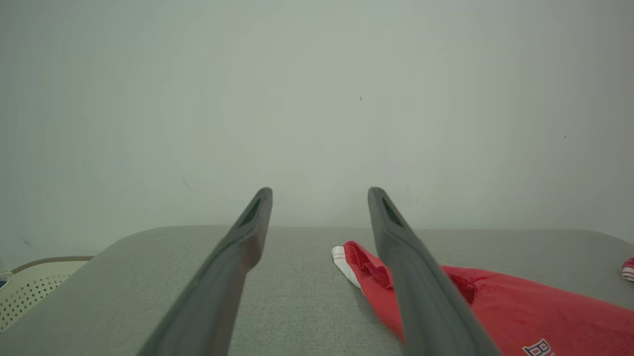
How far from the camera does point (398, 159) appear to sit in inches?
22.51

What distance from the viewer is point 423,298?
6.1cm

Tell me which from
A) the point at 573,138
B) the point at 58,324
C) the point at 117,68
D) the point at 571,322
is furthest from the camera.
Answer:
the point at 573,138

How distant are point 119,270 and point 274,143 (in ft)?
1.145

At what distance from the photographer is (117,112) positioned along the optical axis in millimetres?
508

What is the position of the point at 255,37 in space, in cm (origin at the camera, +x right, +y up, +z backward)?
(-12.2, 27.3, -48.8)

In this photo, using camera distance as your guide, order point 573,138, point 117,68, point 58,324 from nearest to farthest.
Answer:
point 58,324 < point 117,68 < point 573,138

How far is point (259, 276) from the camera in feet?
0.997

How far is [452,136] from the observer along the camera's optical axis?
565mm

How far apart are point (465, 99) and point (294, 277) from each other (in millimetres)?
534

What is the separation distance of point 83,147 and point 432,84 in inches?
31.28

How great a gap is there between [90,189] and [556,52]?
113.4 centimetres

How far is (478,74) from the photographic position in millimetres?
530

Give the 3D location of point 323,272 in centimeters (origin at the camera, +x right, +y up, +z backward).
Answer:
(1.1, -13.4, -31.5)

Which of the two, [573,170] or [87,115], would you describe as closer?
[87,115]

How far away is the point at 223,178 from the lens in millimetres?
559

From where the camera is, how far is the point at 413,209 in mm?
609

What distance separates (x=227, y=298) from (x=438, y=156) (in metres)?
0.608

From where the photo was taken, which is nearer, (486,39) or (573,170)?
(486,39)

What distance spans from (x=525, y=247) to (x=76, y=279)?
2.265 feet

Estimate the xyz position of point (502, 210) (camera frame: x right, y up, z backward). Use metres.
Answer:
(0.499, -0.107, -0.625)

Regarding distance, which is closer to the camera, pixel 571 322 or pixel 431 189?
pixel 571 322

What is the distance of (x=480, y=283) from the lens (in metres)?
0.235
